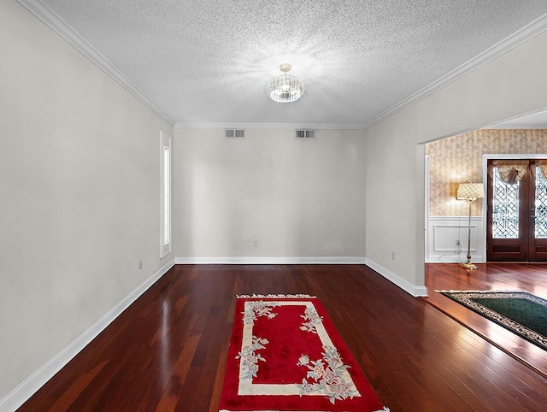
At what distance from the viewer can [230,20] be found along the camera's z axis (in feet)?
6.74

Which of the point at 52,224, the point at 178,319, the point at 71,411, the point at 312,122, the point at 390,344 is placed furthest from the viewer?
the point at 312,122

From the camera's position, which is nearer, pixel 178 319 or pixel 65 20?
pixel 65 20

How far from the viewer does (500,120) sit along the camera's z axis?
245 centimetres

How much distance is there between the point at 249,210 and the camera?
5223 millimetres

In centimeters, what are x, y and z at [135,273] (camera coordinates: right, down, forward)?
(-186, 91, 353)

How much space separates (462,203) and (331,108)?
3649 millimetres

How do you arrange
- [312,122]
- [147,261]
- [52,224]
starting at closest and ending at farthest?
[52,224] → [147,261] → [312,122]

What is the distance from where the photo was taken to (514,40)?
87.9 inches

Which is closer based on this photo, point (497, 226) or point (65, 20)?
point (65, 20)

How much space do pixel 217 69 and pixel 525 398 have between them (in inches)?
151

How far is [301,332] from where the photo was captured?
266cm

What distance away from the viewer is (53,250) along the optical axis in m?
2.08

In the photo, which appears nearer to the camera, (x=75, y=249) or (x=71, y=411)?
(x=71, y=411)

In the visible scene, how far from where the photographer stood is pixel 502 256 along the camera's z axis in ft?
18.2

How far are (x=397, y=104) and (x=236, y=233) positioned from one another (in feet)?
11.8

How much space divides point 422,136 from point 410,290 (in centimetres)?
216

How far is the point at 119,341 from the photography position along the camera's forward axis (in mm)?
2504

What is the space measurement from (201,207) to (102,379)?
344cm

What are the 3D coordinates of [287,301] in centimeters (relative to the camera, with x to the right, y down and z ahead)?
(19, 126, 345)

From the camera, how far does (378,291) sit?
12.7 feet

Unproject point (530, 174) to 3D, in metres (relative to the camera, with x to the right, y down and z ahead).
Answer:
(5.38, -0.65, 5.47)

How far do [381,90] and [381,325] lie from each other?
292 centimetres
